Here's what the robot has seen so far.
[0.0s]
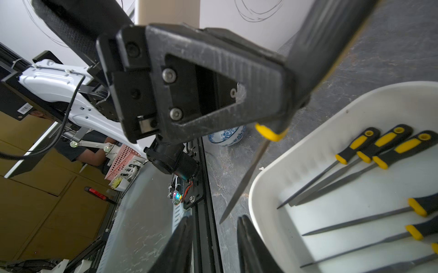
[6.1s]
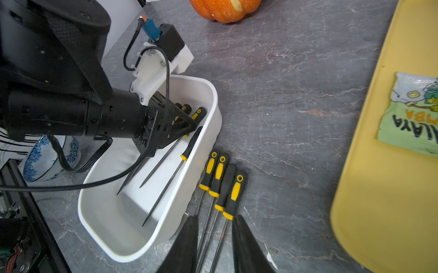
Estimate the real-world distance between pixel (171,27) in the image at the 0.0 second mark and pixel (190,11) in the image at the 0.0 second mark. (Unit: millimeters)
54 millimetres

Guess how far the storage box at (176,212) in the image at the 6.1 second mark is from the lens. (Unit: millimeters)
196 millimetres

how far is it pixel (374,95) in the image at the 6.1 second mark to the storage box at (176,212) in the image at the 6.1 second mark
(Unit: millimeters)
294 millimetres

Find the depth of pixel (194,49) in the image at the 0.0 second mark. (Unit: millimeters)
69 millimetres

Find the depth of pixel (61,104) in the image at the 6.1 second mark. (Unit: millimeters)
135 millimetres

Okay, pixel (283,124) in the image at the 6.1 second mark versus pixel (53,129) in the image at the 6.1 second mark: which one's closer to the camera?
pixel (53,129) in the image at the 6.1 second mark

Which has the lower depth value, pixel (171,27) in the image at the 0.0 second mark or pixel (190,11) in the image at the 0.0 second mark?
pixel (171,27) in the image at the 0.0 second mark

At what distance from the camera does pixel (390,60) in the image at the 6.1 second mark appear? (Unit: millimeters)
212 millimetres

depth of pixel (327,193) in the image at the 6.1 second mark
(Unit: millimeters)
182 millimetres

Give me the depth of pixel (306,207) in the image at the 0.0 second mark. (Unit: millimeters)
225 millimetres

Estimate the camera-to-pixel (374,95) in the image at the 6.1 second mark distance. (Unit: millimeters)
199 millimetres

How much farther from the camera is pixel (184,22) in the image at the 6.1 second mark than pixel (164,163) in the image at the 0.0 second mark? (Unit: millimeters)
87 millimetres

